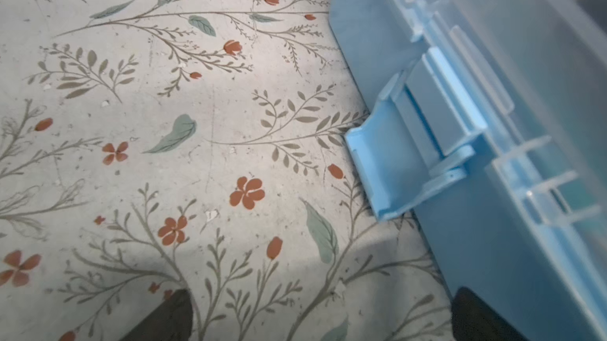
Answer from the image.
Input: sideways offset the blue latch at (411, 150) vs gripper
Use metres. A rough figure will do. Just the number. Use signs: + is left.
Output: -0.04
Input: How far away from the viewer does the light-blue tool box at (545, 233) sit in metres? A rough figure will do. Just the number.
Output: 0.07
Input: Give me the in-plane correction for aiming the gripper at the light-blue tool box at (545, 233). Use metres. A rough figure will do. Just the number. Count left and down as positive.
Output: [-0.06, -0.04]
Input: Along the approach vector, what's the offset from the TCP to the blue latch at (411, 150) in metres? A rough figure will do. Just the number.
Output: 0.04
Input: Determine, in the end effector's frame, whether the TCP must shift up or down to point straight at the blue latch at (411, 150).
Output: up
